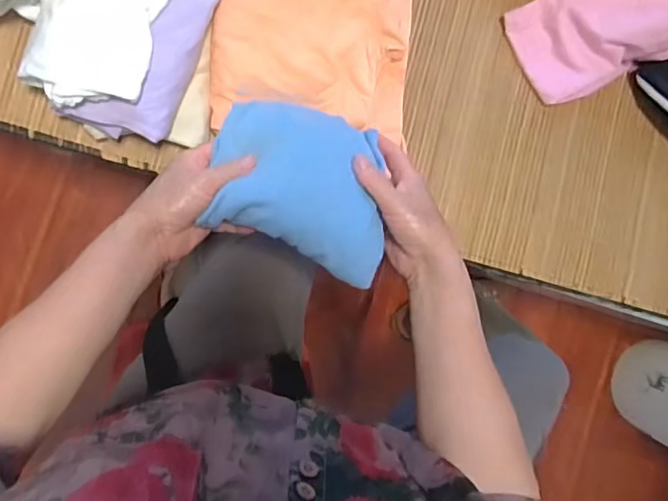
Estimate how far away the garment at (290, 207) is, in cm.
49.5
